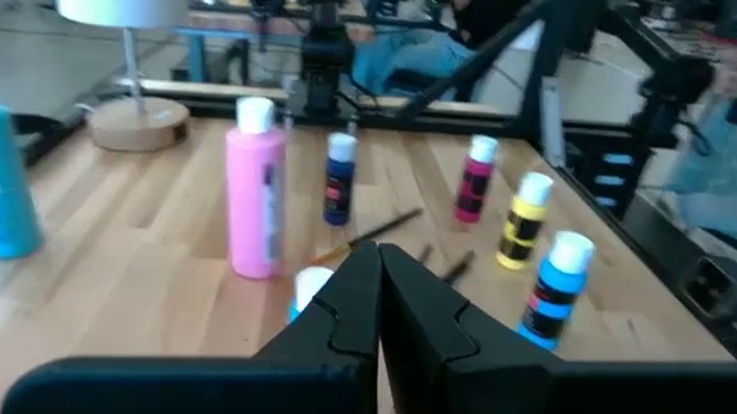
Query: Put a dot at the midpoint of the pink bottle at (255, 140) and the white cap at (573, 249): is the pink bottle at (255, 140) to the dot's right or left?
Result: Left.
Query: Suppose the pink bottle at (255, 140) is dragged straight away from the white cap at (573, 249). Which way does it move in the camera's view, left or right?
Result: Left.
